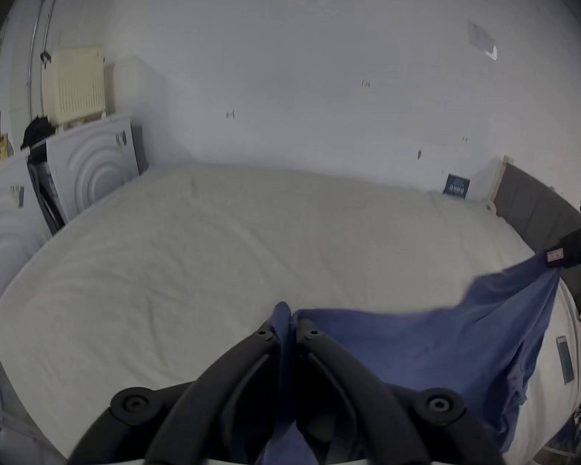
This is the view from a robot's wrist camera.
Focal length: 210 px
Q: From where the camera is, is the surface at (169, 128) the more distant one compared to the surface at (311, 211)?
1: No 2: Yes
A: 2: Yes
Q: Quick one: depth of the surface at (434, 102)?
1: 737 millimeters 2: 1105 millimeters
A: 1: 737 millimeters
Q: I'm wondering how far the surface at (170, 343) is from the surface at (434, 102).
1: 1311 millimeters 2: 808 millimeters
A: 1: 1311 millimeters
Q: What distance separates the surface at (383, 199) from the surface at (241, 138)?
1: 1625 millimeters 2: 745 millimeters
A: 2: 745 millimeters
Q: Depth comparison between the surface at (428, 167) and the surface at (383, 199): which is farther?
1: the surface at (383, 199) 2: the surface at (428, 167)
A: 2: the surface at (428, 167)
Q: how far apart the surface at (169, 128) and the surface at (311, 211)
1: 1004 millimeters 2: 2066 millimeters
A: 1: 1004 millimeters
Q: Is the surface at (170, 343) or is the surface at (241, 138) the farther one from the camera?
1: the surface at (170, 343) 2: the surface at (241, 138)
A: 2: the surface at (241, 138)
